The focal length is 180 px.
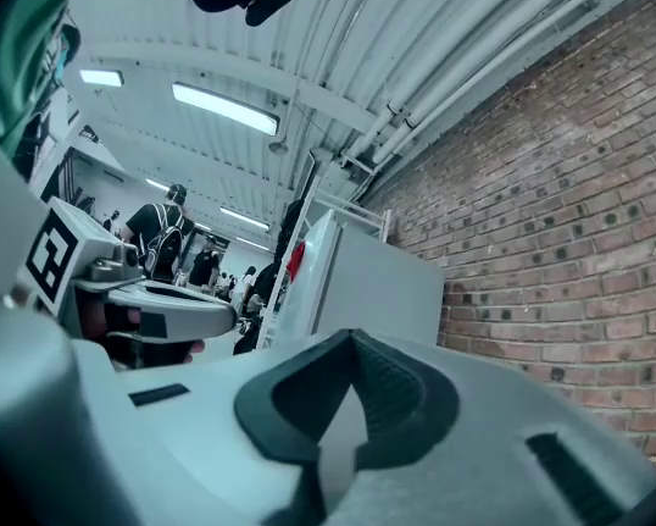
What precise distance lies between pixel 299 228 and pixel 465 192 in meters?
0.945

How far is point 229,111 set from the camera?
1264mm

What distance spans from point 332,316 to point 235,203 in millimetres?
4121

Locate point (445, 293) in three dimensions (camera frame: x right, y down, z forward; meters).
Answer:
(0.527, 0.151, 0.735)

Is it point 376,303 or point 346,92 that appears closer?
point 376,303

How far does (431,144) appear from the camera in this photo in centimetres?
111.5

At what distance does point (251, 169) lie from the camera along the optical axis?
2.605 m

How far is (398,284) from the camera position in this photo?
23.90 inches

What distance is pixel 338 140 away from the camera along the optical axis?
5.887 ft

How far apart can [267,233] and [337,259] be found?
12.321ft

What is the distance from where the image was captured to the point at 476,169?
68.5 centimetres

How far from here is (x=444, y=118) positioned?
0.939 m

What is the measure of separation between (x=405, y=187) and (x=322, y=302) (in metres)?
1.269

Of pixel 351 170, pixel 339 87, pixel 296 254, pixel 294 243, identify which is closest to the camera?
pixel 296 254

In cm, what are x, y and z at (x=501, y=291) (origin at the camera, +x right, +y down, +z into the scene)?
(60.5, 11.9, 48.7)

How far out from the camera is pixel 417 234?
3.429ft

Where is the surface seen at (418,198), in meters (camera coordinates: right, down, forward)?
(0.625, -0.442, 1.123)

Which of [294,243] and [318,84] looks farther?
[318,84]

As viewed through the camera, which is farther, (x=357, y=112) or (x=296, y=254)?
(x=357, y=112)

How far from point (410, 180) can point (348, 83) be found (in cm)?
102.8

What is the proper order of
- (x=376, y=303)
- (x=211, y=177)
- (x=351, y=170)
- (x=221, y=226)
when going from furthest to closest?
(x=221, y=226) > (x=211, y=177) > (x=351, y=170) > (x=376, y=303)

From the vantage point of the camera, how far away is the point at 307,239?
0.727m

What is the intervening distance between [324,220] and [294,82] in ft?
5.030
